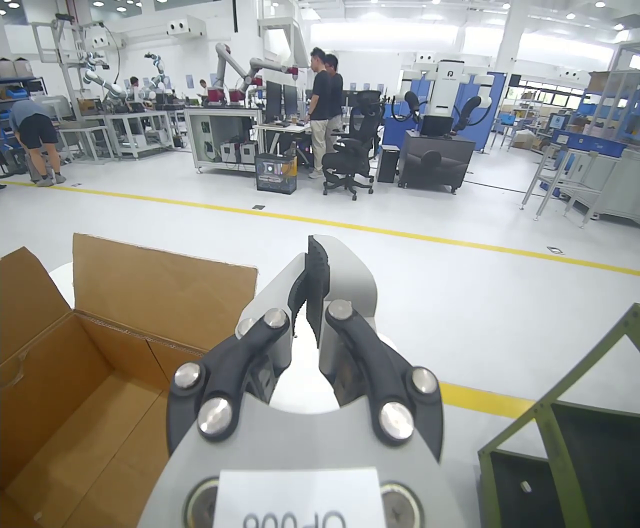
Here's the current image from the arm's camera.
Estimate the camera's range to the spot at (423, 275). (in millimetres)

1701 mm

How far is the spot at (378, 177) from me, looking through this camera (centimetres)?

343.2 cm

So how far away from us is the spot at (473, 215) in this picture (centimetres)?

259.1 cm

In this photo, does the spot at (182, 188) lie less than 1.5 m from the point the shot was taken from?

no

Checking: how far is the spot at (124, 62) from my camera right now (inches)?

200.7 in

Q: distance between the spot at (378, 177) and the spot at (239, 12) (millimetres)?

5105 mm

